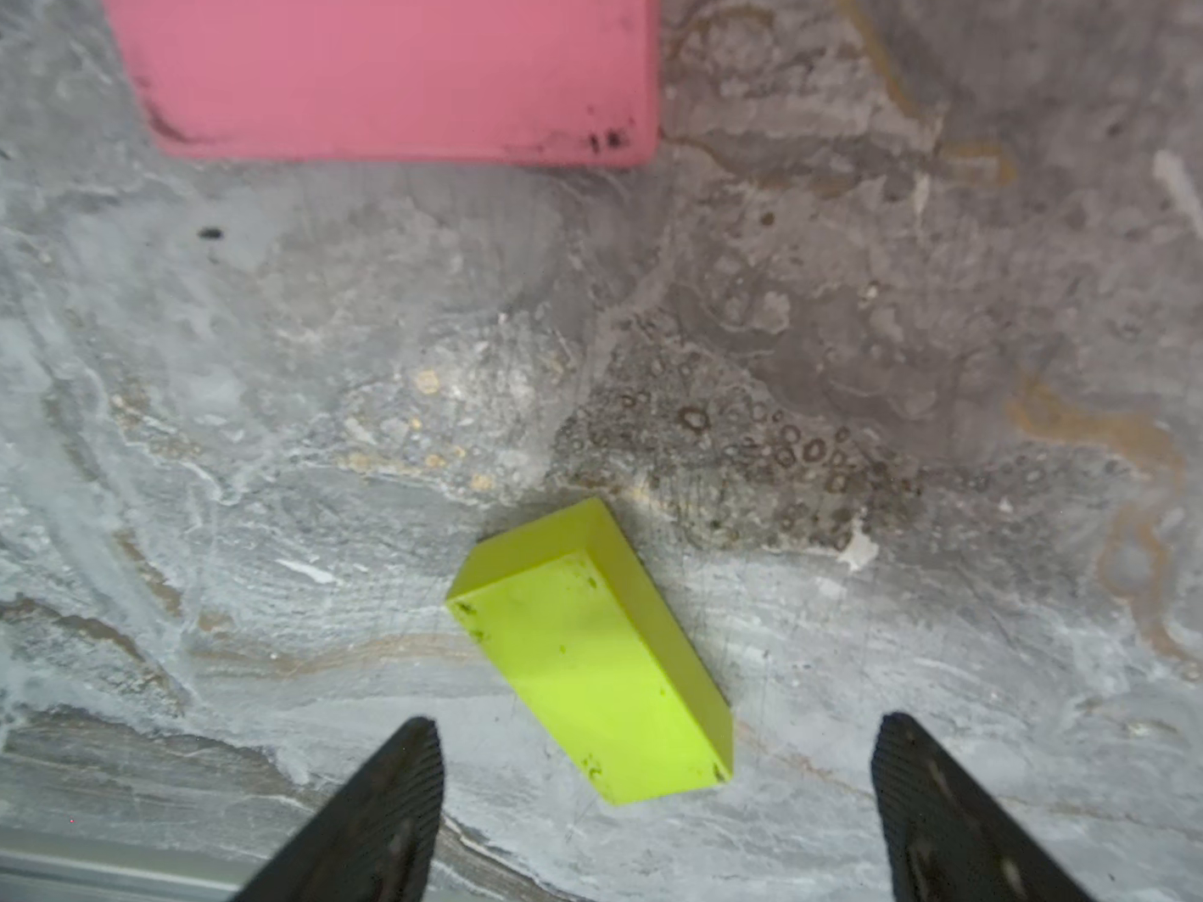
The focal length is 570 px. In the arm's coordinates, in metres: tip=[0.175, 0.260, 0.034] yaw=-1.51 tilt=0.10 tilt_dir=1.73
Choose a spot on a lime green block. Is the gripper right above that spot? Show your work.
Lime green block: pixel (556, 601)
Going straight down, the gripper lands at: (673, 693)
Gap right in the picture ~ -0.020 m
Gap up in the picture ~ 0.019 m
Picture right, in the arm's axes = (cos(yaw), sin(yaw)) = (cos(-1.51), sin(-1.51)) = (0.061, -0.998)
Picture up, in the arm's axes = (-sin(yaw), cos(yaw)) = (0.998, 0.061)
Move = gap right * picture right + gap up * picture up = -0.020 * (0.061, -0.998) + 0.019 * (0.998, 0.061) = (0.018, 0.021) m
New position = tip + move = (0.175, 0.260) + (0.018, 0.021) = (0.193, 0.281) m
Length of the move = sqrt(0.018**2 + 0.021**2) = 0.028 m
Lined up (within 0.02 m)? 0.028 >= 0.02, so no
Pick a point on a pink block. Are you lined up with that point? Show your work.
Pink block: pixel (466, 42)
Going straight down, the gripper lands at: (673, 693)
Gap right in the picture ~ -0.023 m
Gap up in the picture ~ 0.095 m
Picture right, in the arm's axes = (cos(yaw), sin(yaw)) = (cos(-1.51), sin(-1.51)) = (0.061, -0.998)
Picture up, in the arm's axes = (-sin(yaw), cos(yaw)) = (0.998, 0.061)
Move = gap right * picture right + gap up * picture up = -0.023 * (0.061, -0.998) + 0.095 * (0.998, 0.061) = (0.093, 0.029) m
New position = tip + move = (0.175, 0.260) + (0.093, 0.029) = (0.268, 0.289) m
Length of the move = sqrt(0.093**2 + 0.029**2) = 0.097 m
Lined up (within 0.02 m)? 0.097 >= 0.02, so no
